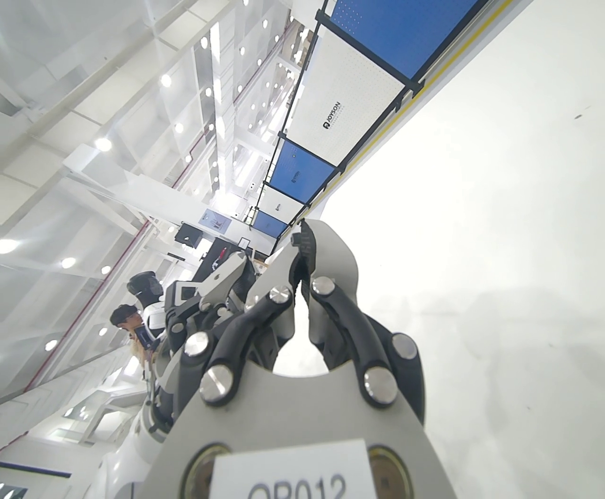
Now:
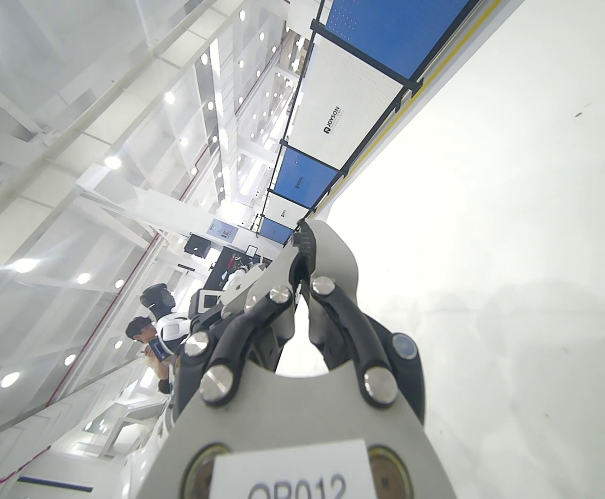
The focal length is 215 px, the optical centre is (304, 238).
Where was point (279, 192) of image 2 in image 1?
[274, 185]
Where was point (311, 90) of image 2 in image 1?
[313, 83]
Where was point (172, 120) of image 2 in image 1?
[167, 104]
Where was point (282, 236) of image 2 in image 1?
[275, 230]
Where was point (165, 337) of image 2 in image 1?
[152, 326]
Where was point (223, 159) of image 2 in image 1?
[219, 148]
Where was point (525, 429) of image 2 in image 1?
[508, 433]
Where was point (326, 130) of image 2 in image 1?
[325, 125]
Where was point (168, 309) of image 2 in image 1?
[155, 297]
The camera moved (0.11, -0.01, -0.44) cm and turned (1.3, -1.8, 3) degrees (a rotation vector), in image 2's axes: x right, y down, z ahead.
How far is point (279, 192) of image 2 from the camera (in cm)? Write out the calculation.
Match in image 1: (274, 185)
Lens distortion: small
With the camera's turn undone = (274, 185) rotated by (-1.3, 1.8, -3) degrees = (278, 192)
Disparity in x = 278 - 279 = -1 px, too small to triangulate
Depth by eye ~ 401.4 cm
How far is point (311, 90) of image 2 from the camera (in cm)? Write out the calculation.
Match in image 1: (313, 83)
Lens distortion: small
With the camera's turn undone = (313, 83) rotated by (-1.3, 1.8, -3) degrees = (312, 90)
Disparity in x = 312 - 311 = 1 px, too small to triangulate
Depth by eye ~ 225.9 cm
